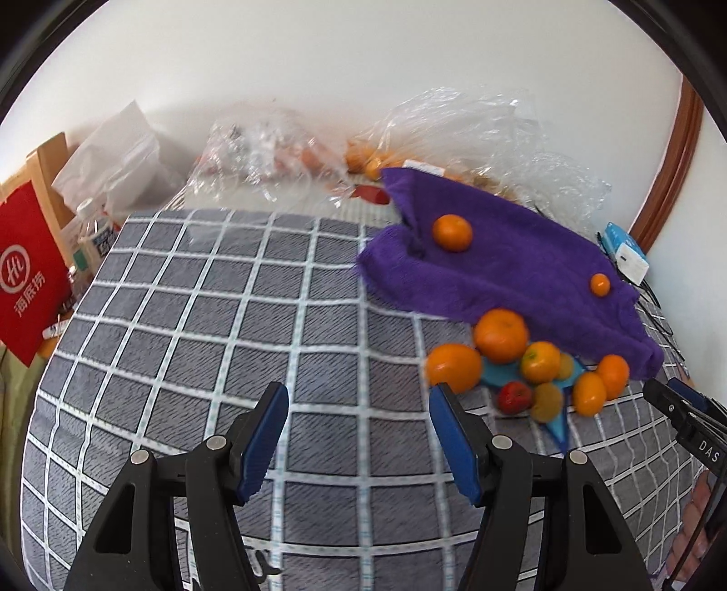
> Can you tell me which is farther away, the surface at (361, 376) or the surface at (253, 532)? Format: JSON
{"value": "surface at (361, 376)"}
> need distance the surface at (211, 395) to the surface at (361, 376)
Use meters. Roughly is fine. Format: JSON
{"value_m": 0.09}
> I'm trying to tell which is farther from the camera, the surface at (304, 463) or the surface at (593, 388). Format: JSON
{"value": "surface at (593, 388)"}
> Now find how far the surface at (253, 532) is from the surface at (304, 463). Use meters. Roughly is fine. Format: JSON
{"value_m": 0.05}
